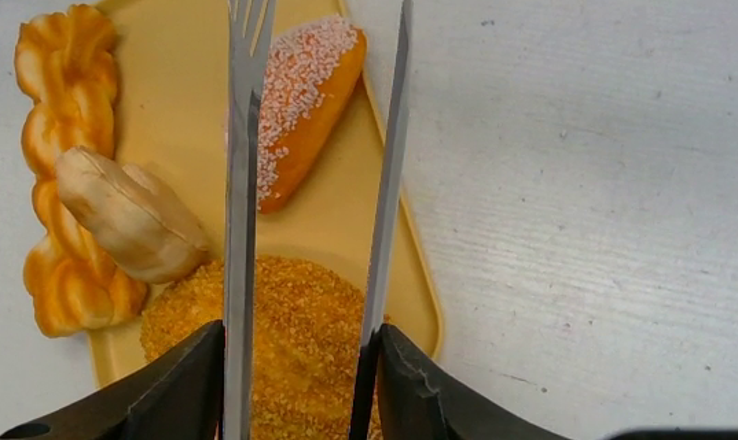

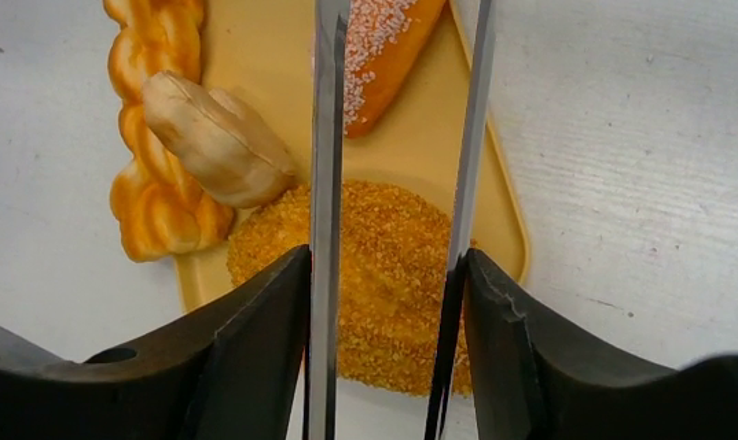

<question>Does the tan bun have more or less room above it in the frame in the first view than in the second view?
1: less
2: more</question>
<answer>2</answer>
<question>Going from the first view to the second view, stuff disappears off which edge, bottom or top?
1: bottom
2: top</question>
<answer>2</answer>
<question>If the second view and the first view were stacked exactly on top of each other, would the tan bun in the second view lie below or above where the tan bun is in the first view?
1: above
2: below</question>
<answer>1</answer>
